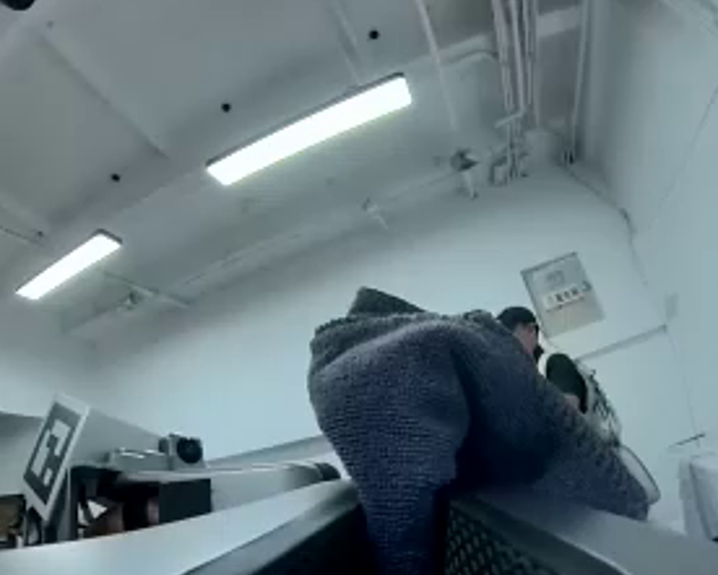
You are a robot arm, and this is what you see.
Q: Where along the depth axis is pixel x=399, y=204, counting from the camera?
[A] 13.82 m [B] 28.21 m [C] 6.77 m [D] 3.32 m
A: [D] 3.32 m
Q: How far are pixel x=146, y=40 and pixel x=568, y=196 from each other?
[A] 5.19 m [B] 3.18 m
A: [B] 3.18 m
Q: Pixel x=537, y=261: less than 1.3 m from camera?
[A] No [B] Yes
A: [A] No
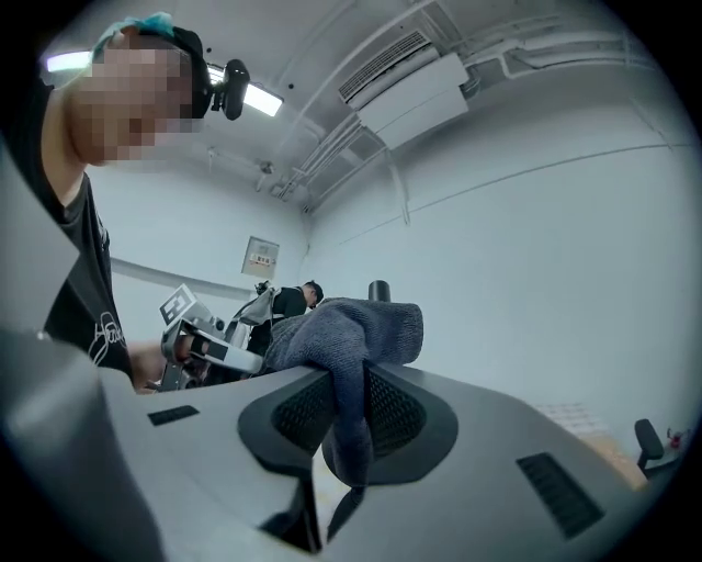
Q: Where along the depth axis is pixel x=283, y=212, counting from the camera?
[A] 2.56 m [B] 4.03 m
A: [A] 2.56 m
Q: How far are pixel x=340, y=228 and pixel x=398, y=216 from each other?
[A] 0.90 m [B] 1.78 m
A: [A] 0.90 m
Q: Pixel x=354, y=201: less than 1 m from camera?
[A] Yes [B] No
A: [B] No
